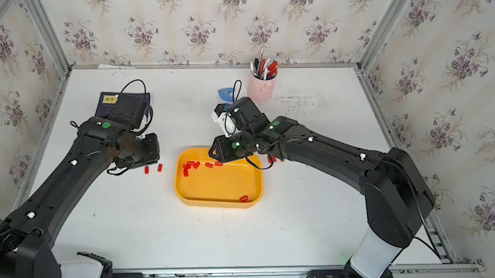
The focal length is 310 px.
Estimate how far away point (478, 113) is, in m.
0.804
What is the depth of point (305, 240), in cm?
84.2
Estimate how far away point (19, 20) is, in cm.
99.7
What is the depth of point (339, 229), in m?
0.845
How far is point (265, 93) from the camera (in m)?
1.065
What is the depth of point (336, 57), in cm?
126.9
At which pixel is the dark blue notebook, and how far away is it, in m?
(107, 100), 1.096 m
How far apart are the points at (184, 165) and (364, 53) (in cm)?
83.1
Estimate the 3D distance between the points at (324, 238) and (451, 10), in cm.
71.6
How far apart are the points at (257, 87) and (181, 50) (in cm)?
33.9
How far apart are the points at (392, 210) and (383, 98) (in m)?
0.844
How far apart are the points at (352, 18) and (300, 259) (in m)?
0.810
